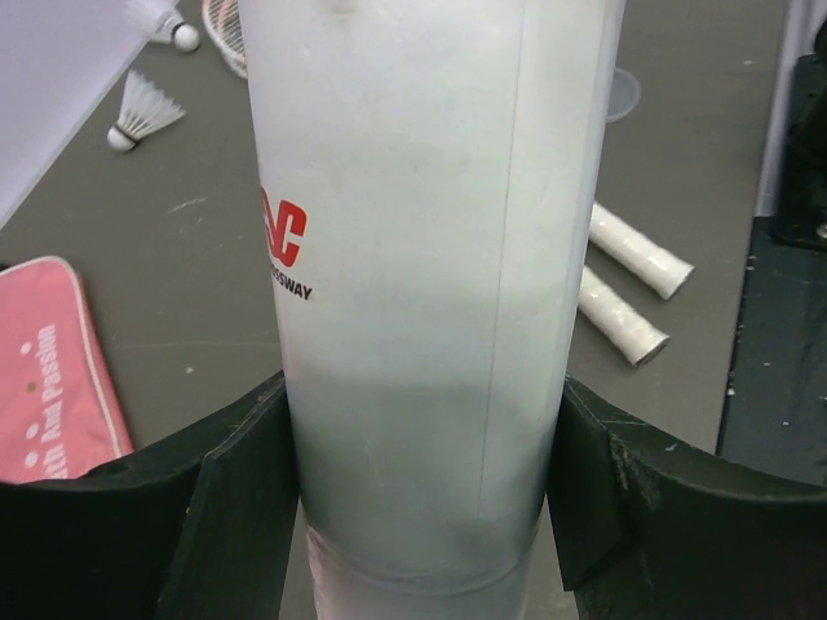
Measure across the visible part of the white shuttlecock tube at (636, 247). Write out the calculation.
True span ≈ 2.6 cm
Edges: (625, 265), (644, 236)
Span in the image = √((644 - 625)² + (265 - 236)²) = 35 px
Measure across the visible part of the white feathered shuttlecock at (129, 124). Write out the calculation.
True span ≈ 8.1 cm
Edges: (111, 146), (160, 89)
Span in the image = √((160 - 111)² + (146 - 89)²) = 75 px
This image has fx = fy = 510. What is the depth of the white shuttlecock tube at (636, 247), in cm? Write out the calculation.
Depth = focal length · true span / span in the image = 510 · 2.6 / 35 = 37.9 cm
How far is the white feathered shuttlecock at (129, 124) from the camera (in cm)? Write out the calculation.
Depth = focal length · true span / span in the image = 510 · 8.1 / 75 = 55.1 cm
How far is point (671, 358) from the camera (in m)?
0.366
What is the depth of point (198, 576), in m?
0.074
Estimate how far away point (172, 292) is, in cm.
46.3
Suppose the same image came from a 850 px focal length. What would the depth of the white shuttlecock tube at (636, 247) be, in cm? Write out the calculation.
Depth = focal length · true span / span in the image = 850 · 2.6 / 35 = 63.1 cm
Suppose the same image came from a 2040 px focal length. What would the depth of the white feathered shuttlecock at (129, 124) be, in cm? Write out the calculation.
Depth = focal length · true span / span in the image = 2040 · 8.1 / 75 = 220.3 cm
